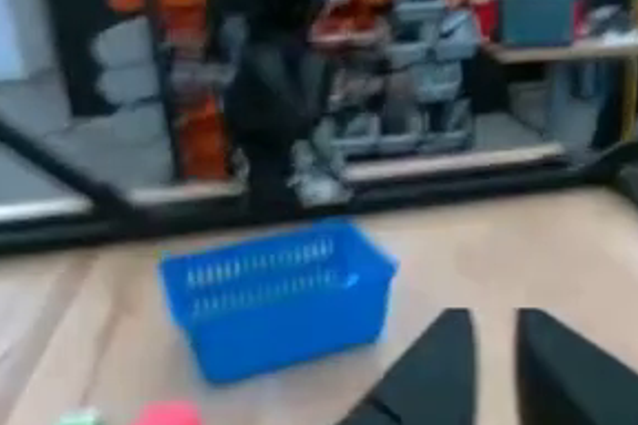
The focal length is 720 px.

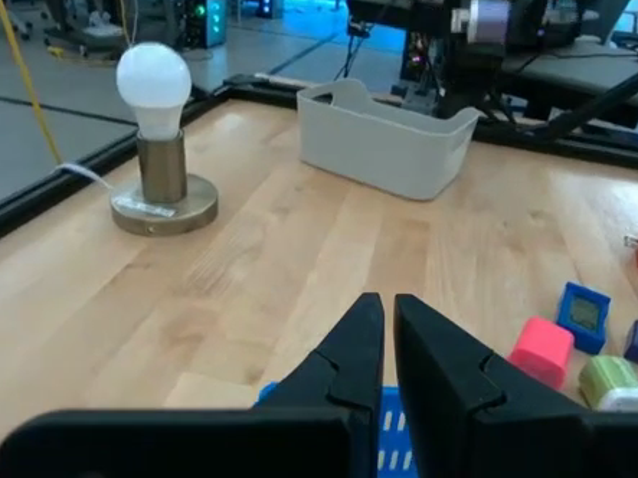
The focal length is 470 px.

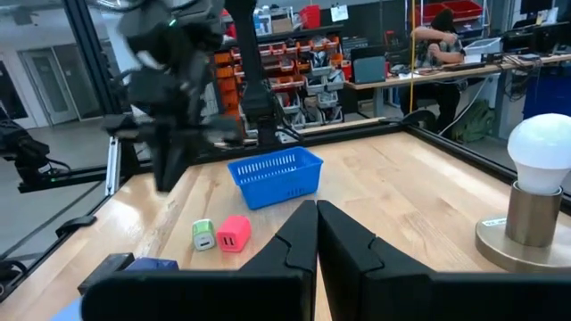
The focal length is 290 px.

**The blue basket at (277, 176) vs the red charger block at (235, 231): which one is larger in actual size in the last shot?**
The blue basket

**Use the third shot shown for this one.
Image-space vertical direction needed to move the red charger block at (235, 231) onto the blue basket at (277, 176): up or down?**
Up

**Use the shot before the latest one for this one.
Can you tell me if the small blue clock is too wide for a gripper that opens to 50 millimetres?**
No

